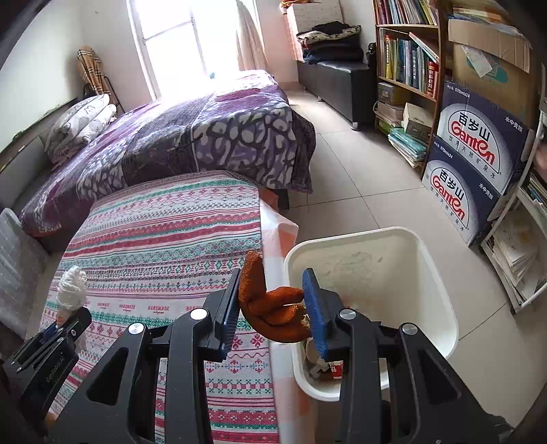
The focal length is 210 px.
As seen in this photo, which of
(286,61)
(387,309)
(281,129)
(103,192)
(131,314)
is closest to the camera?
(131,314)

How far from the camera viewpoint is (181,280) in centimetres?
29.2

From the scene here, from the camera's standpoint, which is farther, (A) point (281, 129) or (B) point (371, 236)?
(A) point (281, 129)

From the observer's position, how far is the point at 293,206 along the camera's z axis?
750 mm

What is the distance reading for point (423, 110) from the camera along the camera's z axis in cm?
66.3

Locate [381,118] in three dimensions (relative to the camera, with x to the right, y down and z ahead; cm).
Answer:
(58.3, -56.5, 92.8)

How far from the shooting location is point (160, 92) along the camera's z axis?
78.22 inches

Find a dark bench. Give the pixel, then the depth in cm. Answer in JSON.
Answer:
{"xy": [342, 79], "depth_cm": 95.9}

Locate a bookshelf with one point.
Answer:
[407,61]

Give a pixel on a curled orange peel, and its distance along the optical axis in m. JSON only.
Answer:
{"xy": [270, 304], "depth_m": 0.105}

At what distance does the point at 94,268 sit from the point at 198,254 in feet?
0.90

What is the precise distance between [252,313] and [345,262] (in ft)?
0.91

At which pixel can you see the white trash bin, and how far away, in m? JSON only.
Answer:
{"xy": [441, 294], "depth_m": 0.212}

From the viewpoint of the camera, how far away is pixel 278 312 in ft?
0.34

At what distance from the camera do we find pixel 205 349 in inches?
2.40

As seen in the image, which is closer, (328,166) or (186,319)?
(186,319)

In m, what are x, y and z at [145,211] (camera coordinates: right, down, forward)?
(-0.288, -0.027, 0.411)

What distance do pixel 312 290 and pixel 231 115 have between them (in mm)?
541

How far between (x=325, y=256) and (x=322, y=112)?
4.624ft

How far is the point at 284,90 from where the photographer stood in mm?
2051

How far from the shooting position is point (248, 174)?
552 millimetres
